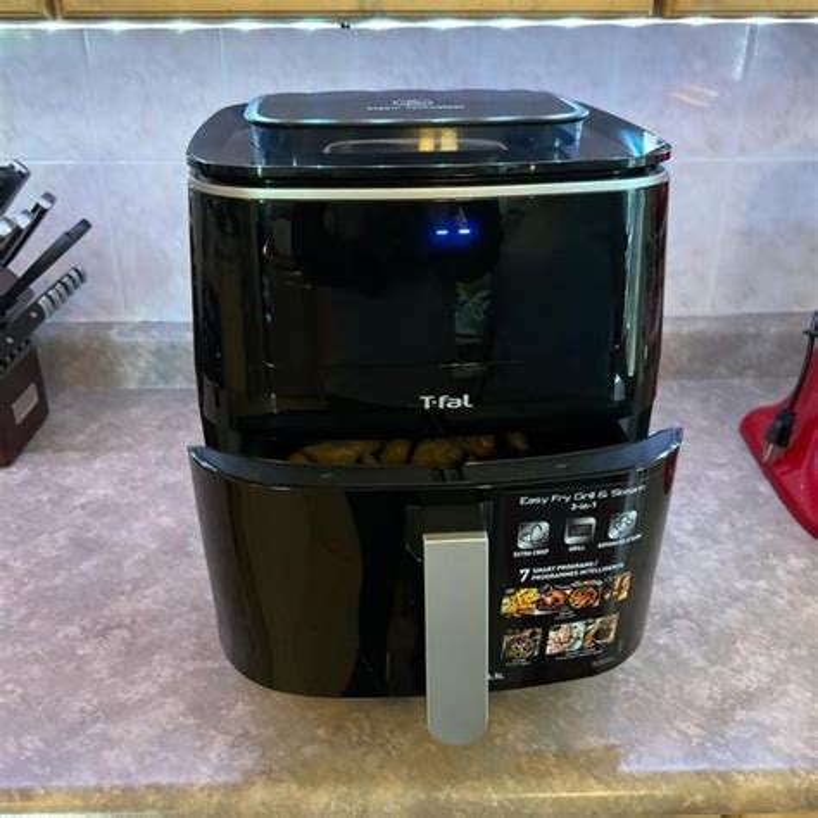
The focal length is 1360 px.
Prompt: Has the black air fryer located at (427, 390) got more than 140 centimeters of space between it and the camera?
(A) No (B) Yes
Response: A

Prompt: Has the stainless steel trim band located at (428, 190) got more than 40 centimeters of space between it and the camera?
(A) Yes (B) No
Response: A

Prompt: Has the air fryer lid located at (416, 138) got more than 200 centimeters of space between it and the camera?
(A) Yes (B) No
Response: B

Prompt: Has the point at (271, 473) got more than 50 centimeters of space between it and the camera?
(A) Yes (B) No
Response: A

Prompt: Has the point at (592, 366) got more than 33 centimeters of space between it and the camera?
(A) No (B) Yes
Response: B

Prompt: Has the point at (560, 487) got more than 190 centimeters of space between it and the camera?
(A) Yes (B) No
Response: B

